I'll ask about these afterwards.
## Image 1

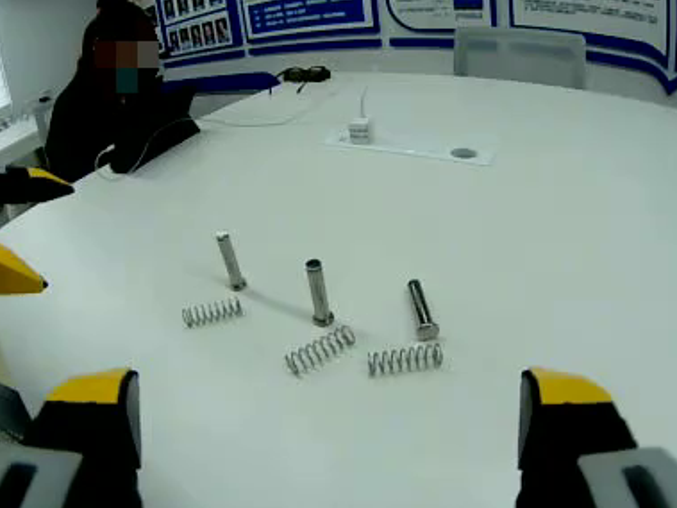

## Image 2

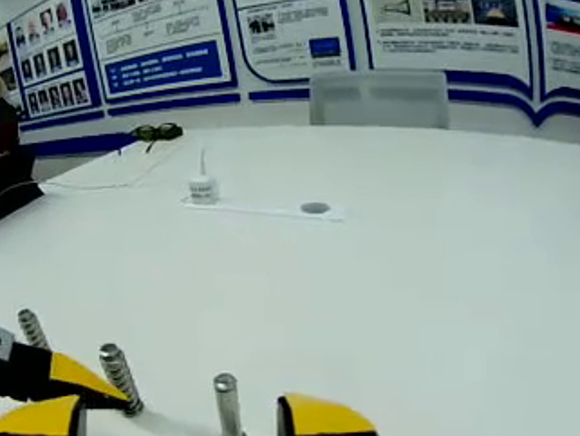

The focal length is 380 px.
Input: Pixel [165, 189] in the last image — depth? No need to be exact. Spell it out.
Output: Sixty-five centimetres.
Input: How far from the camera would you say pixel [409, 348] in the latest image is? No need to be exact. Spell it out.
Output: Twenty-seven centimetres.
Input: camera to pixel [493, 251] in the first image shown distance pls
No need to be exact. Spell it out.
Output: Thirty-four centimetres.
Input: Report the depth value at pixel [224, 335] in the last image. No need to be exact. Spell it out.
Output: Twenty-nine centimetres.
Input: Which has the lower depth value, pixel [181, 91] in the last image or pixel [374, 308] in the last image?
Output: Pixel [374, 308] in the last image.
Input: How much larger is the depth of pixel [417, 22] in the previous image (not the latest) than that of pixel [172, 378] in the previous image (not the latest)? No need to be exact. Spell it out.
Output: One hundred sixty-eight centimetres.
